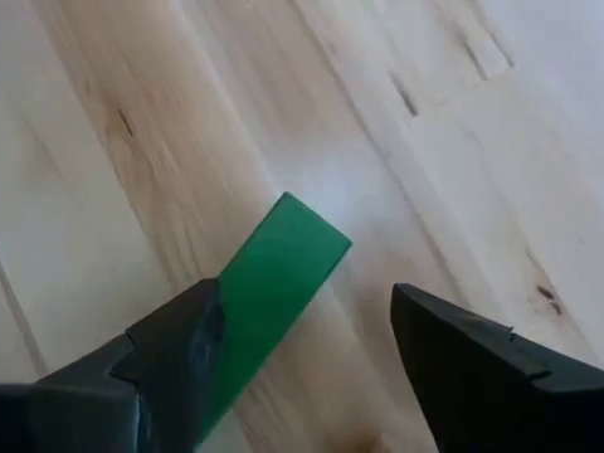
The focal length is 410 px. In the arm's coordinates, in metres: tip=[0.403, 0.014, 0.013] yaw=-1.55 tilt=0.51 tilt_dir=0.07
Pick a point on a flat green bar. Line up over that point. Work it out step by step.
Flat green bar: pixel (269, 283)
Spot straight below the gripper: (311, 297)
Gap right in the image ~ -0.012 m
Gap up in the image ~ 0.004 m
Image right, in the arm's axes = (cos(yaw), sin(yaw)) = (cos(-1.55), sin(-1.55)) = (0.021, -1.000)
Image up, in the arm's axes = (-sin(yaw), cos(yaw)) = (1.000, 0.021)
Move = gap right * image right + gap up * image up = -0.012 * (0.021, -1.000) + 0.004 * (1.000, 0.021) = (0.004, 0.012) m
Target = tip + move = (0.403, 0.014) + (0.004, 0.012) = (0.407, 0.026) m
Length of the move = sqrt(0.004**2 + 0.012**2) = 0.013 m
Already lined up (within 0.02 m)? 0.013 < 0.02, so yes
